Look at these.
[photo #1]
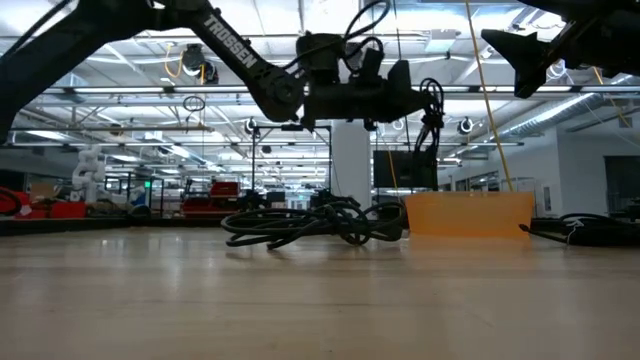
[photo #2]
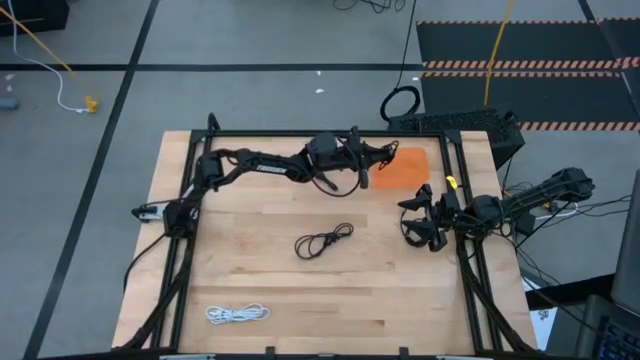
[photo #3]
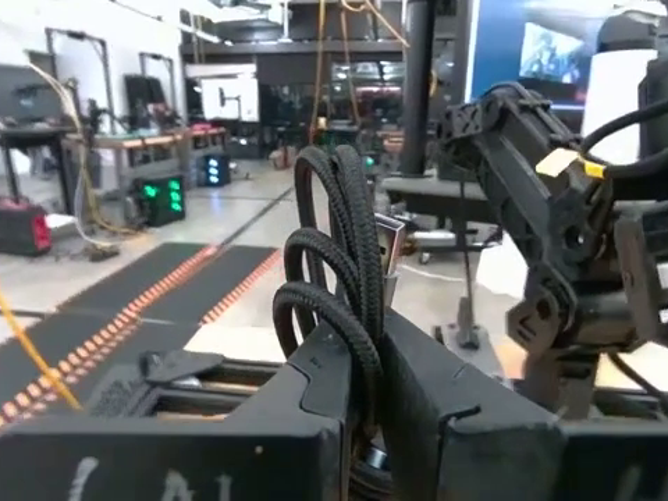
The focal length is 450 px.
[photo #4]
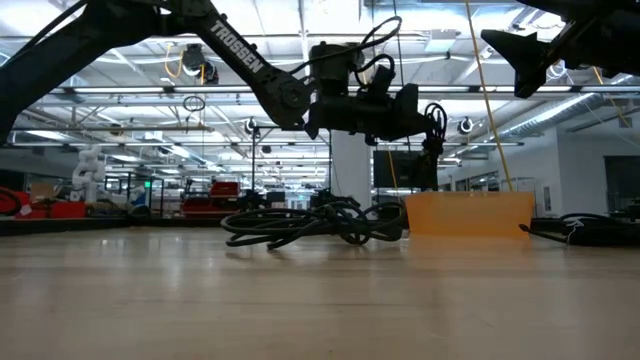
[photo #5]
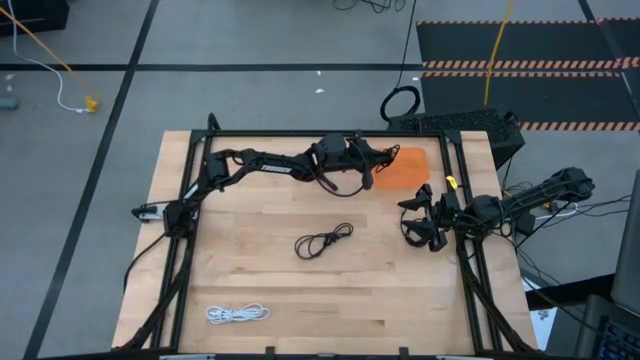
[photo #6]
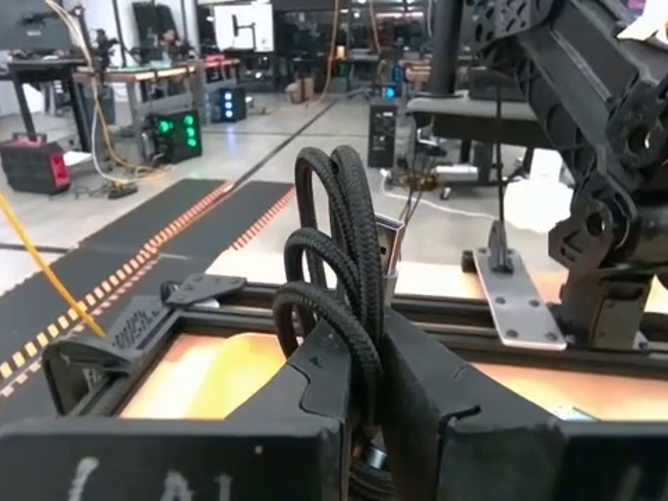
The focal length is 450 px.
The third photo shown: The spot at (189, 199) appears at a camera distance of 519.7 cm.
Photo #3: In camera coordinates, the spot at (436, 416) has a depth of 6.2 cm.
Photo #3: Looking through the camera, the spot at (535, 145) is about 40.5 cm away.
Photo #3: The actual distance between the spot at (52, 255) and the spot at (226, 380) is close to 352.9 cm.
